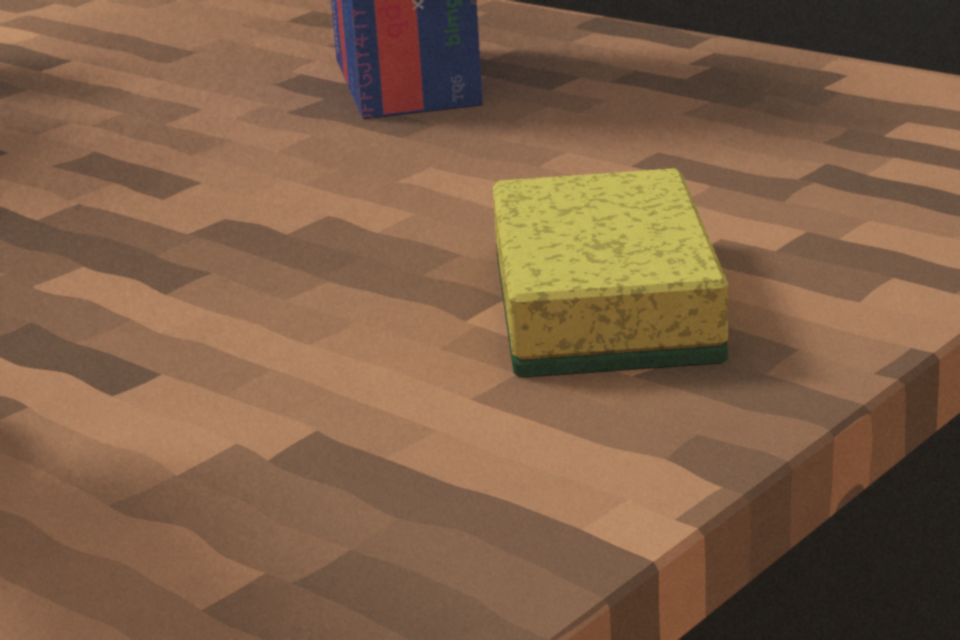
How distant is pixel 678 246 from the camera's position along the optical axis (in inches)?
24.07

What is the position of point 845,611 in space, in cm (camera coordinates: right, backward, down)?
(24.8, -126.4, 19.7)

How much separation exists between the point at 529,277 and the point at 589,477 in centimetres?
8.6

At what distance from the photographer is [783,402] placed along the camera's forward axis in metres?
0.570

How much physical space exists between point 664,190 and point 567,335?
94mm

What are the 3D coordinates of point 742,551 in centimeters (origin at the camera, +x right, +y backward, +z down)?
(7.4, -52.4, 6.5)

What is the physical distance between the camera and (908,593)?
122.3cm

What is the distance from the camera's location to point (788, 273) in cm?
65.8

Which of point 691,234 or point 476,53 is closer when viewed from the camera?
point 691,234

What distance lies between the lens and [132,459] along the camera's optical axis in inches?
22.05

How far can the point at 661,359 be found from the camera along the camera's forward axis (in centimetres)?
59.3

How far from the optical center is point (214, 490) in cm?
54.0

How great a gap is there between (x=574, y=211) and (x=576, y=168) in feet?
0.412

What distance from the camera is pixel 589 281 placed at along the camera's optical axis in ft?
1.934

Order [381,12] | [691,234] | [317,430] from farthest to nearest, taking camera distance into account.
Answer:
1. [381,12]
2. [691,234]
3. [317,430]

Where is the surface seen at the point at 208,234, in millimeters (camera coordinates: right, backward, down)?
(-105, -724, -33)

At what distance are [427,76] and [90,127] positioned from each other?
157mm

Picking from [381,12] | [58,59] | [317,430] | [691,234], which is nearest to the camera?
[317,430]

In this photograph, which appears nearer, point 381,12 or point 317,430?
point 317,430

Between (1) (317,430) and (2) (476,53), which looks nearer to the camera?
(1) (317,430)

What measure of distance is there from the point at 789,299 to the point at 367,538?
0.650 ft

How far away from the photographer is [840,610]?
1267mm
